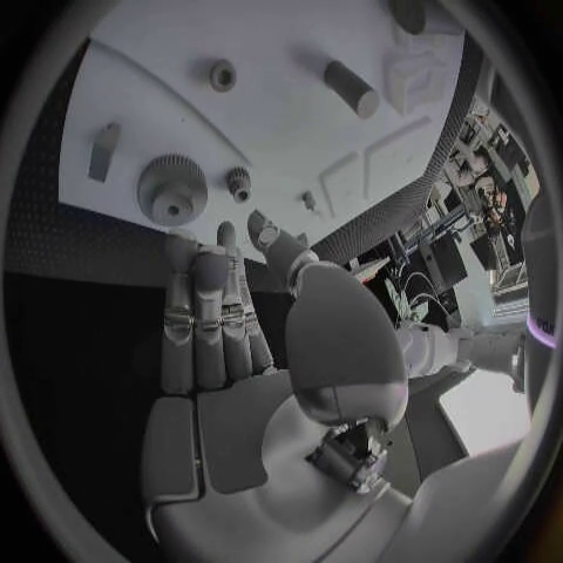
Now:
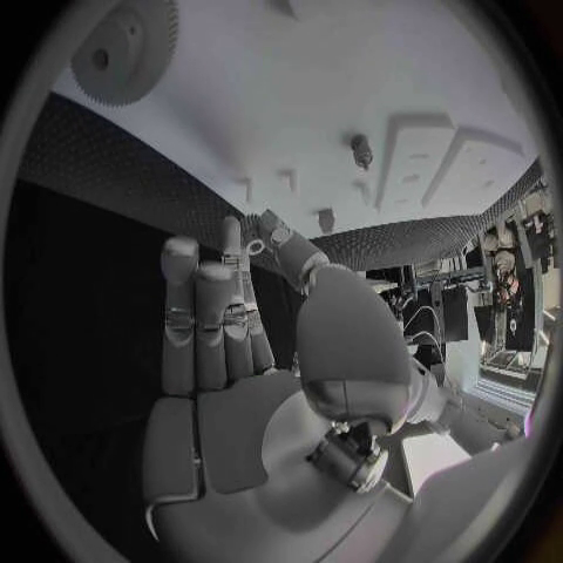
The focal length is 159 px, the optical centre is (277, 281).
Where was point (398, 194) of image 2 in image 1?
[344, 204]
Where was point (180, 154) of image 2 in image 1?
[207, 239]
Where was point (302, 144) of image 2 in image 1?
[275, 211]
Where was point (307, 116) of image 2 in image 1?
[274, 198]
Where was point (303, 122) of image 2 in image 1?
[273, 201]
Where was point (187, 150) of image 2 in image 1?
[211, 236]
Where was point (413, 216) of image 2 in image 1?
[365, 208]
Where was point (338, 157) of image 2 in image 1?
[297, 207]
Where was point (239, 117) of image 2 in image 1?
[240, 212]
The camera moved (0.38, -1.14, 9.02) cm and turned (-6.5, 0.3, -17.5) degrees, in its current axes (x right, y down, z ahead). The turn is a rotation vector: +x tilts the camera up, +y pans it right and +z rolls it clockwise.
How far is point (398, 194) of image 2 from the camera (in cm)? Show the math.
Match in image 1: (344, 204)
Lens distortion: too large to triangulate
Depth by eye ≈ 13.8 cm
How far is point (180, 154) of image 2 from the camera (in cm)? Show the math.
Match in image 1: (207, 239)
Lens distortion: too large to triangulate
Depth by eye ≈ 9.4 cm
